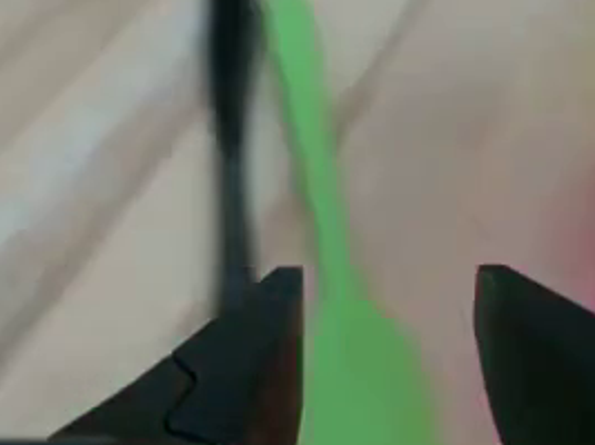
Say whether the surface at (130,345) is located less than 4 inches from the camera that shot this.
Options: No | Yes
No
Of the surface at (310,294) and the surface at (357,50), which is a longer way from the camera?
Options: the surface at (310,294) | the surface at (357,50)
the surface at (357,50)
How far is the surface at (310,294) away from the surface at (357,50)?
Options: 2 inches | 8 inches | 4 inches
4 inches
